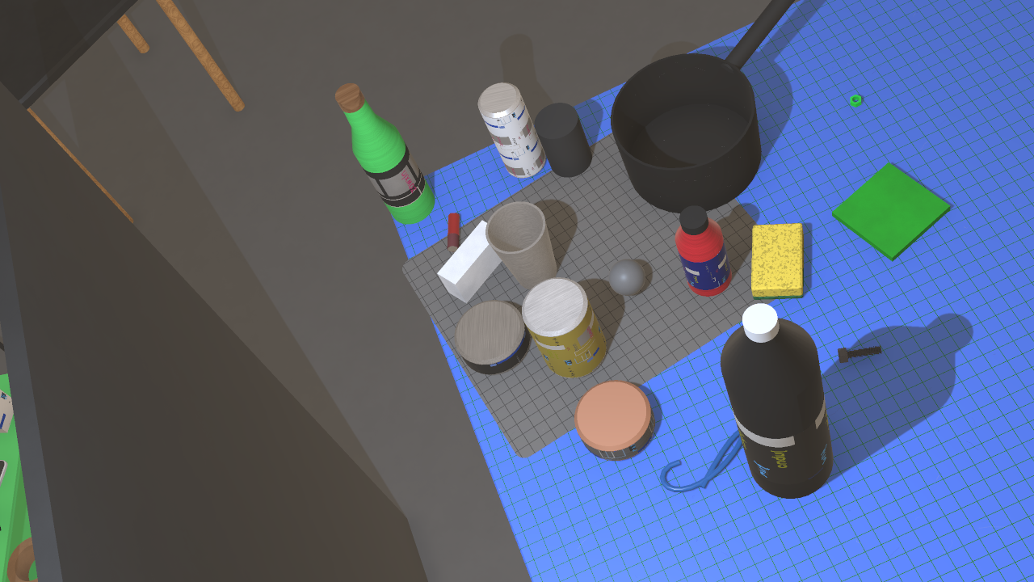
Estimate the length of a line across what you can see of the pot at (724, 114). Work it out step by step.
Actual size: about 16.5 cm
Opposite edges: (693, 53), (755, 173)
Size in the image = sqrt((755 - 693)^2 + (173 - 53)^2) = 135 px
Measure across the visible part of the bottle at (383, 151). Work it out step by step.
Actual size: about 5.8 cm
Opposite edges: (361, 164), (403, 140)
Size in the image = sqrt((403 - 361)^2 + (164 - 140)^2) = 48 px
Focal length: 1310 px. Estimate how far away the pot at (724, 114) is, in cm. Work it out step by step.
Depth = focal length * actual size / size in the image = 1310 * 16.5 / 135 = 160.1 cm
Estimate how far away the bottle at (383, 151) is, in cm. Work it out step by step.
Depth = focal length * actual size / size in the image = 1310 * 5.8 / 48 = 158.3 cm
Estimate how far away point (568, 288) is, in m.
1.432
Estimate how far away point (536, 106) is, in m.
2.884
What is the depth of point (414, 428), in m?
2.556
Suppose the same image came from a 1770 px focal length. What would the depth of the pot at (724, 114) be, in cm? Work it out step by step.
Depth = focal length * actual size / size in the image = 1770 * 16.5 / 135 = 216.3 cm
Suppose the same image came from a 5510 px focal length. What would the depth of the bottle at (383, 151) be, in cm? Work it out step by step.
Depth = focal length * actual size / size in the image = 5510 * 5.8 / 48 = 665.8 cm
